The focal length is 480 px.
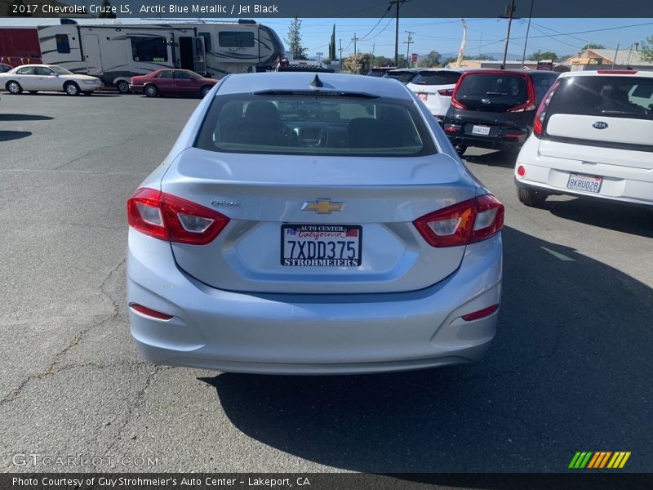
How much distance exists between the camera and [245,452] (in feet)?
7.81

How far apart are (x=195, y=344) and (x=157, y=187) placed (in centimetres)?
74

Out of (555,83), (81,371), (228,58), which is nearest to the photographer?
(81,371)

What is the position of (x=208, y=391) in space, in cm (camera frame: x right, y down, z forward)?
(-68, 85, 280)

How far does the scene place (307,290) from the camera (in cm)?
219

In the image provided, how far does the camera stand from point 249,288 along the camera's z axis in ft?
7.15

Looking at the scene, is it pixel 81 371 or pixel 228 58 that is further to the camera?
pixel 228 58

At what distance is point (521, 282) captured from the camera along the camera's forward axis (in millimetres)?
4258

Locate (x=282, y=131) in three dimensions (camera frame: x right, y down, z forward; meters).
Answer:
(-0.27, -0.68, 2.90)

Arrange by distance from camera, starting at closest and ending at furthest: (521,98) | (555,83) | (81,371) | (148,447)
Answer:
(148,447)
(81,371)
(555,83)
(521,98)

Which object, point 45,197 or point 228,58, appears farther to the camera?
point 228,58

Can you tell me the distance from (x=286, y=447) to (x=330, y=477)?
289 millimetres

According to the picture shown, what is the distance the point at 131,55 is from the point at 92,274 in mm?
26987

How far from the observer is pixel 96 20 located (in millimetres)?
29562

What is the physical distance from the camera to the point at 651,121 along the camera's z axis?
5215 millimetres

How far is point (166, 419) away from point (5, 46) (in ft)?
124

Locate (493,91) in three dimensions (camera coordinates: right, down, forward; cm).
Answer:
(314, -289, 910)

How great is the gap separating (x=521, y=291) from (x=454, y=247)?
7.05ft

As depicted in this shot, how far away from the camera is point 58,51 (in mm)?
27703

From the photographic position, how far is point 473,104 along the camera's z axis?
9.15m

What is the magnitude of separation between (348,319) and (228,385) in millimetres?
1108

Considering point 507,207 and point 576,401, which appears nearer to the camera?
point 576,401

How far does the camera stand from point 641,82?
17.9 feet
